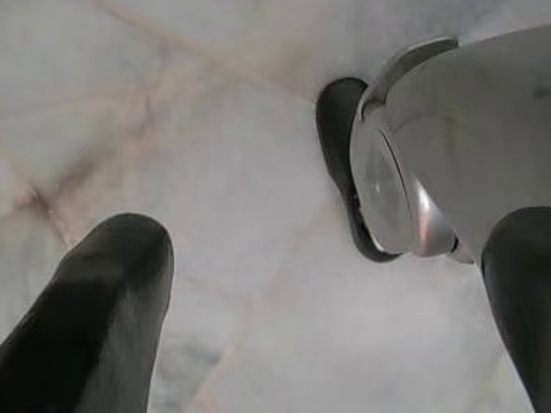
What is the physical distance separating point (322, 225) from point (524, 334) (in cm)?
50.2

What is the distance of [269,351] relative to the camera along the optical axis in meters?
0.618

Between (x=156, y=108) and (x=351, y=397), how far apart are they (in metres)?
0.369

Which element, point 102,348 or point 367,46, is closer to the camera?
point 102,348

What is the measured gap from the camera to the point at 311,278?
597mm

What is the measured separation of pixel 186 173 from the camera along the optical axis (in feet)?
1.910

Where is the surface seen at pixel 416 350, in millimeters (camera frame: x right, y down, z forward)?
(156, 157, 624)

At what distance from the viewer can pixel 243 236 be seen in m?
0.596

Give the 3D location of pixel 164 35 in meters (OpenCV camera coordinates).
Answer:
(-0.104, -0.163, 0.559)

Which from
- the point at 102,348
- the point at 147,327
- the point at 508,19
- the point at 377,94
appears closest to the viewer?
the point at 102,348

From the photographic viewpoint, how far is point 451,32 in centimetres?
54.8

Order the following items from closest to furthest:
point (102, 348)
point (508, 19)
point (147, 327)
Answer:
point (102, 348)
point (147, 327)
point (508, 19)

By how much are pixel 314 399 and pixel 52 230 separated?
1.084 feet

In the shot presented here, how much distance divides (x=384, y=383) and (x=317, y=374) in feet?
0.251

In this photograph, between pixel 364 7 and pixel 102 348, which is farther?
pixel 364 7

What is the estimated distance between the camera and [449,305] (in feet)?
2.004

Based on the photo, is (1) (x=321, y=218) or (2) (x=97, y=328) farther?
(1) (x=321, y=218)

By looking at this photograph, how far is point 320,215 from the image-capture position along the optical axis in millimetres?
586

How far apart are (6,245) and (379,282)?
15.39 inches

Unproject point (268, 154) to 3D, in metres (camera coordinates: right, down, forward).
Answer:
(-0.005, -0.051, 0.574)

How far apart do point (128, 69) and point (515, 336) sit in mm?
531

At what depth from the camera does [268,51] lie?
56.0cm

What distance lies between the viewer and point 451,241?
321 mm
